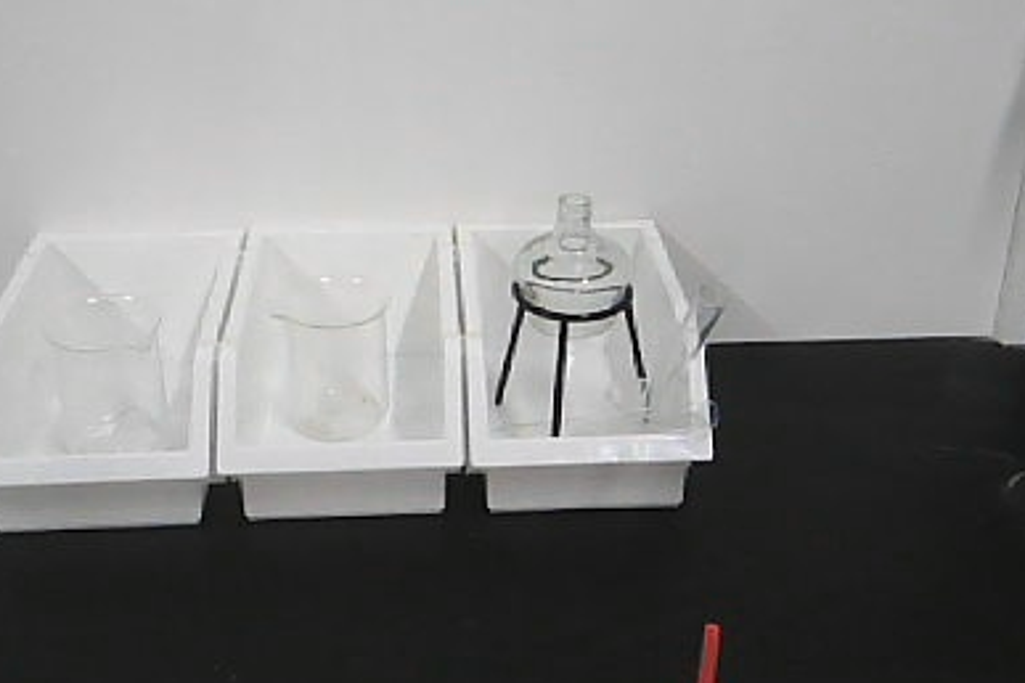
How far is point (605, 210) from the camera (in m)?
1.00
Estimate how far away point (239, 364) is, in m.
0.83
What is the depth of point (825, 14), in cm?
95.1
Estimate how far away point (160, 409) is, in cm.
95.4
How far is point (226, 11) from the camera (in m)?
0.92
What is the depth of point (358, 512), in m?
0.85
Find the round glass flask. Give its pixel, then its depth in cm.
(573, 284), 89.3 cm
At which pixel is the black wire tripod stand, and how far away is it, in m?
(565, 316), 0.865 m
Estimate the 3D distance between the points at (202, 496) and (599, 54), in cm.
41.9
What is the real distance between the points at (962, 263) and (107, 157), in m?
0.67
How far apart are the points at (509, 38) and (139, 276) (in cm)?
33.2
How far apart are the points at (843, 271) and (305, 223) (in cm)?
42.5
